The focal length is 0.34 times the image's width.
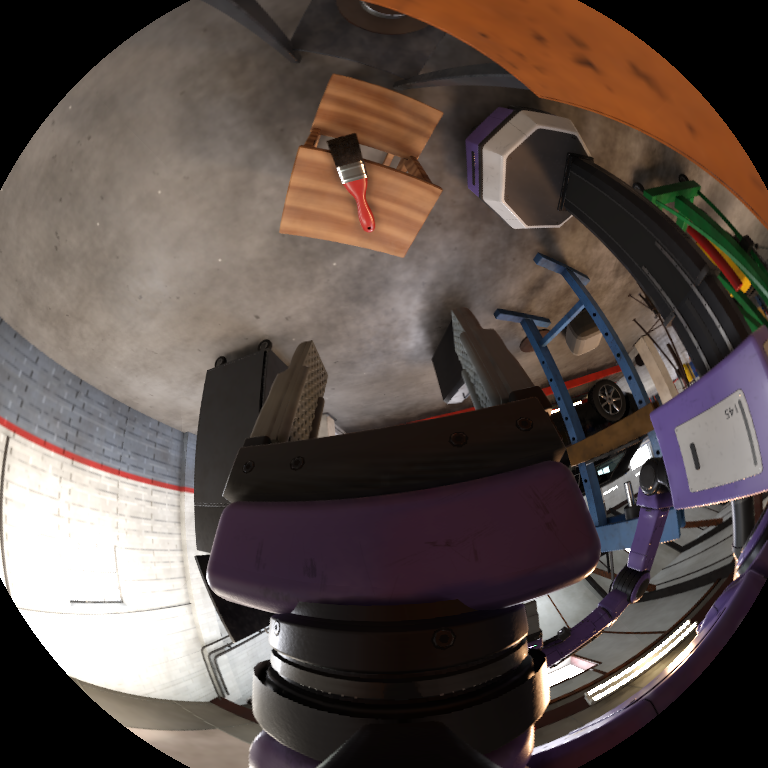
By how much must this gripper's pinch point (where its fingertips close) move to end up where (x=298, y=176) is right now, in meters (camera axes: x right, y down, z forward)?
(-0.160, -0.363, 0.204)

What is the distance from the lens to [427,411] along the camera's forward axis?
9.860 feet

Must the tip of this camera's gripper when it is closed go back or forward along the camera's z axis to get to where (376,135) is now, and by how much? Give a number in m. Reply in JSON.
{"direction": "forward", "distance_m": 0.295}

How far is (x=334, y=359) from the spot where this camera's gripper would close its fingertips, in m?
1.676

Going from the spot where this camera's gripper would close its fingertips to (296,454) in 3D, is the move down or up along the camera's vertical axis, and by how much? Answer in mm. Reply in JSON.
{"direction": "down", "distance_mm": 44}

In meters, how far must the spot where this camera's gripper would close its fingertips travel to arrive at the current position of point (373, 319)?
1.383

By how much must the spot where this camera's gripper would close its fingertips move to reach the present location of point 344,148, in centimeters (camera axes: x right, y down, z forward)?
(-6.9, -38.3, 16.1)

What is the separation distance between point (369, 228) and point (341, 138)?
0.693ft

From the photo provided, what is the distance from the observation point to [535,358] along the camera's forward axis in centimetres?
224.4

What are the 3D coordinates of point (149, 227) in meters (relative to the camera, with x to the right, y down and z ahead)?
(-0.999, -0.667, 0.630)

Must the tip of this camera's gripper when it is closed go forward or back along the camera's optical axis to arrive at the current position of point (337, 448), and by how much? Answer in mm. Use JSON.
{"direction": "back", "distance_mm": 84}

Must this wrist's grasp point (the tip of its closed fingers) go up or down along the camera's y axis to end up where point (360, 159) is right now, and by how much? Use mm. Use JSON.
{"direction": "up", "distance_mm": 375}

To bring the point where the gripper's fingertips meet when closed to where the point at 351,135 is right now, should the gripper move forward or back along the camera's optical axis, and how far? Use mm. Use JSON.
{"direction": "forward", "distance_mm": 144}

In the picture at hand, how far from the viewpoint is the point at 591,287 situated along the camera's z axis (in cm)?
138.5

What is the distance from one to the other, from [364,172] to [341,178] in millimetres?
44

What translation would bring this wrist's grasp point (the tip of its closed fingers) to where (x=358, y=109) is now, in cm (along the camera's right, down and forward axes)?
(-6.3, -64.5, 22.2)

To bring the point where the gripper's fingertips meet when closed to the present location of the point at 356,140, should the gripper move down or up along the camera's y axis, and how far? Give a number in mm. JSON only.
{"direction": "up", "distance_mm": 394}

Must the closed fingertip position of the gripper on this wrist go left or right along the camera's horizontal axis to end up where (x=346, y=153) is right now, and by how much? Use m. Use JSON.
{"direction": "left", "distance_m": 0.066}

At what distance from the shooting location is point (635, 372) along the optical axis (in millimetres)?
851
